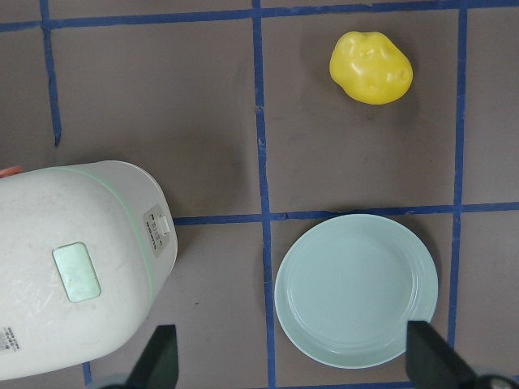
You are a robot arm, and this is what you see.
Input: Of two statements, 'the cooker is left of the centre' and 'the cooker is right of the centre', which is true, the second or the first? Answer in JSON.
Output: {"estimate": "the first"}
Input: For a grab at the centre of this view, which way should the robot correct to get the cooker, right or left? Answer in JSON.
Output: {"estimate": "left"}
